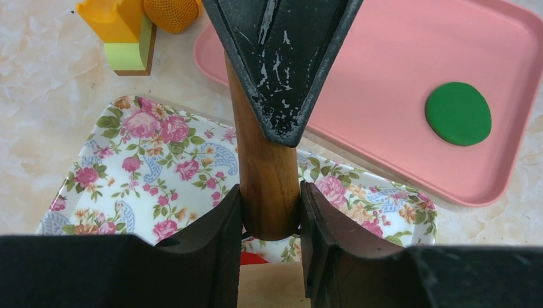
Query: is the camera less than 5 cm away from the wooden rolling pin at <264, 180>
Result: No.
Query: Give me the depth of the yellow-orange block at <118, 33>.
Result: 23.3 cm.
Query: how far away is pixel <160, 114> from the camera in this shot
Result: 25.1 cm.
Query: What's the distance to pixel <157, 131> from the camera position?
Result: 25.2 cm.
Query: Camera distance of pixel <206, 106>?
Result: 26.1 cm.
